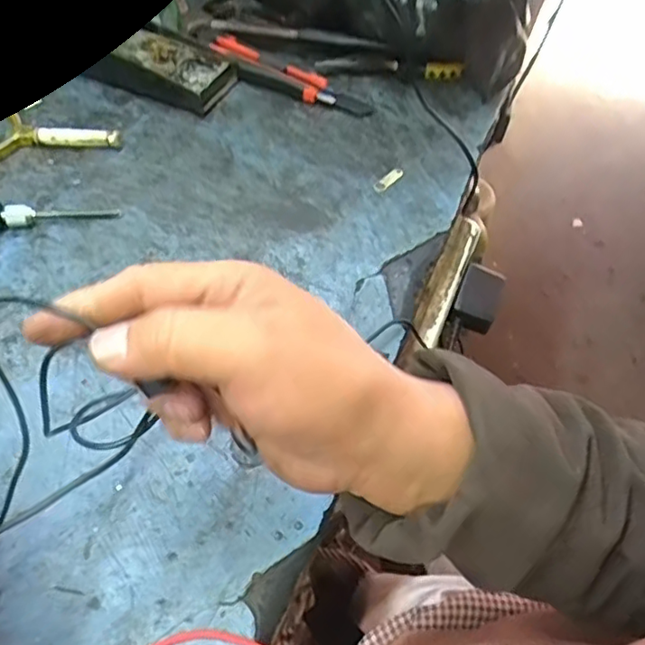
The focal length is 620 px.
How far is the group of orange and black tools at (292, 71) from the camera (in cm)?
58.7
